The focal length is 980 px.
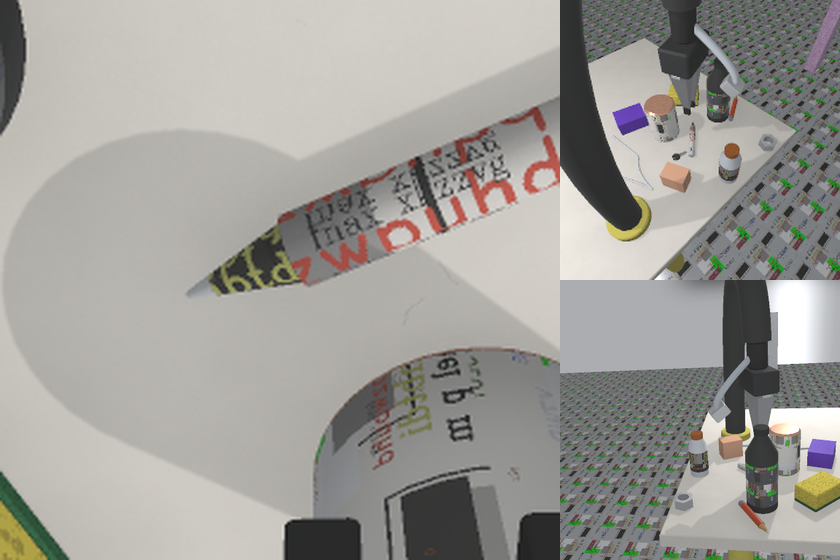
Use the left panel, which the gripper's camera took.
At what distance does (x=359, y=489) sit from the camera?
19.0cm

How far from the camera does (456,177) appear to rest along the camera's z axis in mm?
179

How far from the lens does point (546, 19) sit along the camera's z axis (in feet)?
0.58

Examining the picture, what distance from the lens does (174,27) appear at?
18.1 cm

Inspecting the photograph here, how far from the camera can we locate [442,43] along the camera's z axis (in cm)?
18.1

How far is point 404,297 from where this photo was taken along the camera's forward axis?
0.21m

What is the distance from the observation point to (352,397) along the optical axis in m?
0.22
